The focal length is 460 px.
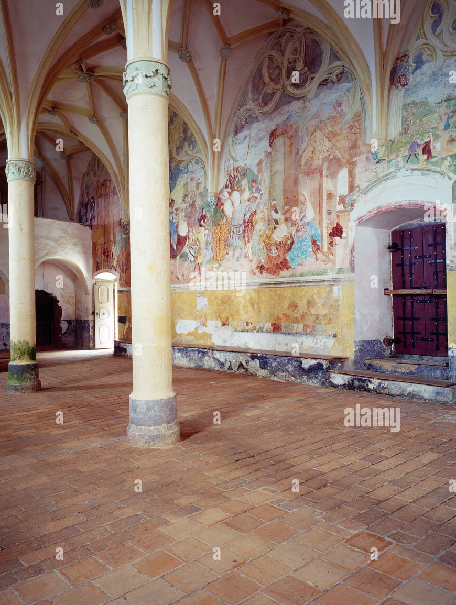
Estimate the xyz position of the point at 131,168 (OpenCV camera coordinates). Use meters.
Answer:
(-1.11, -1.54, 5.29)

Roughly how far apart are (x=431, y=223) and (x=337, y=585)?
7.63 metres

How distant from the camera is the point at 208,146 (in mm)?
12316

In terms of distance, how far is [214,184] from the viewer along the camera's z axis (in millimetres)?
12420

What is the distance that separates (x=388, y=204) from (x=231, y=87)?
18.5ft

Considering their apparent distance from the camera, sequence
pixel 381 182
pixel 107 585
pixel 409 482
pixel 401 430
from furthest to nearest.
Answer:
pixel 381 182 → pixel 401 430 → pixel 409 482 → pixel 107 585

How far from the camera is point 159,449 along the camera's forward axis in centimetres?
503

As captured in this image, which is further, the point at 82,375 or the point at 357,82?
the point at 82,375

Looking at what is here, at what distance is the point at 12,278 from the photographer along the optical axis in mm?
9036

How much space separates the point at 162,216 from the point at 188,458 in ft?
8.78

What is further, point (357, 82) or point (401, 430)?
point (357, 82)

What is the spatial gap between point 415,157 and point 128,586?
7834 mm

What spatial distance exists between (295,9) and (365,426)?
26.9 feet

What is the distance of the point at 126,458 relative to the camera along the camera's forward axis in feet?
15.5

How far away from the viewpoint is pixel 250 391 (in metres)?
8.52

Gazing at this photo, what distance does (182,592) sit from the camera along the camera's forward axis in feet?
7.99

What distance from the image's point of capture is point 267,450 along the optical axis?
493cm

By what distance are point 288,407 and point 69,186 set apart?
16.4 metres

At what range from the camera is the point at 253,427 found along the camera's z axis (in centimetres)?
589

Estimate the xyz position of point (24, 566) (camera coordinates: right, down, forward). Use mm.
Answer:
(-1217, 1583, 2726)

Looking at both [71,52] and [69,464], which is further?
[71,52]

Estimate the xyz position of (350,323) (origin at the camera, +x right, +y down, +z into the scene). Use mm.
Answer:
(2379, 418, 9037)

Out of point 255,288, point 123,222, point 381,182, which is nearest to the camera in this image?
point 381,182
